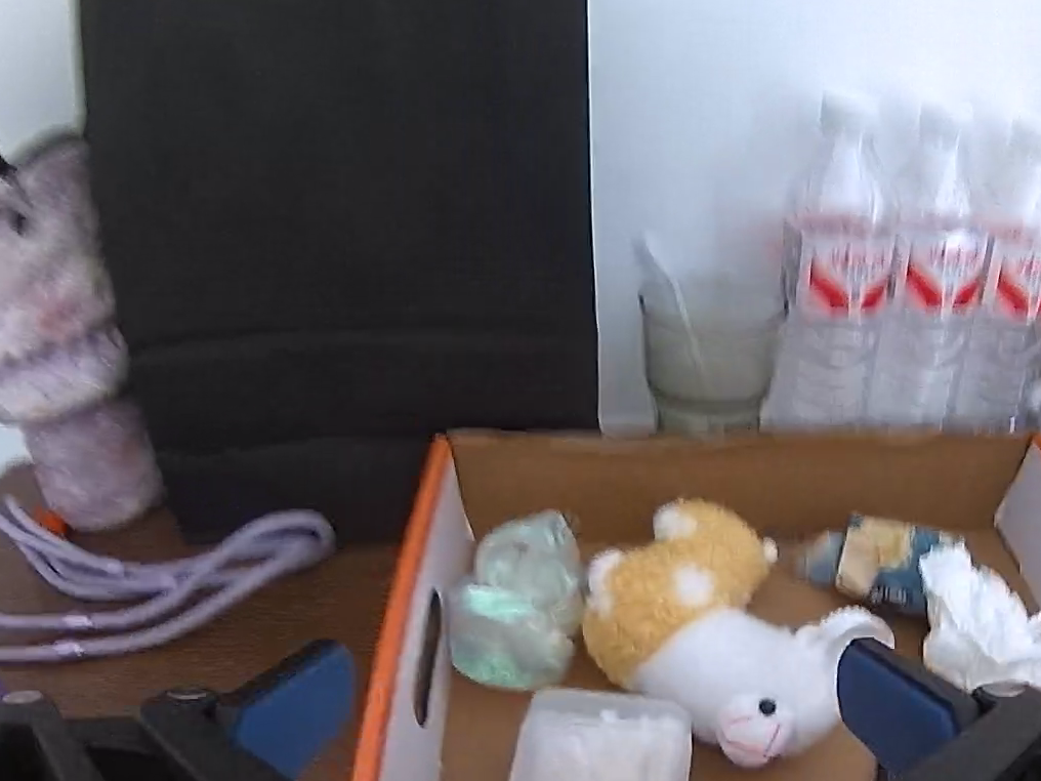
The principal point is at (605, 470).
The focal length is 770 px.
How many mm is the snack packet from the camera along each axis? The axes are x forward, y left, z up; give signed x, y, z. (367, -138, -52)
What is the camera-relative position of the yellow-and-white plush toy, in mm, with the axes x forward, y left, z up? (306, -34, -58)
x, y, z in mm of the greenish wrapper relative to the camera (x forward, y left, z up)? (316, 31, -56)
